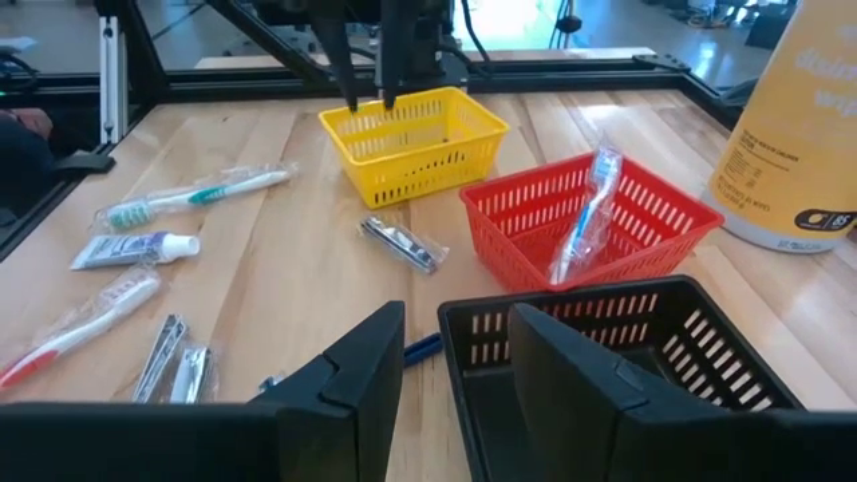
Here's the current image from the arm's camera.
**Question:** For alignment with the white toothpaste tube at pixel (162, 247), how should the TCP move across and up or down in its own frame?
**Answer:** left by 215 mm, then down by 66 mm

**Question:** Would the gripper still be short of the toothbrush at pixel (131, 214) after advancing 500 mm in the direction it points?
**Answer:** no

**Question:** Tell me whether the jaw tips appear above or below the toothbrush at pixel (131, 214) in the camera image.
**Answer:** below

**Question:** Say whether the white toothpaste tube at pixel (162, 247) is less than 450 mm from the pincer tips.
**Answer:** yes

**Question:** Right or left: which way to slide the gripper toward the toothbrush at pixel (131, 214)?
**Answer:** left

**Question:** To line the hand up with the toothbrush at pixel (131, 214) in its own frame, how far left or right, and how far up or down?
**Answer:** left by 268 mm, then down by 54 mm

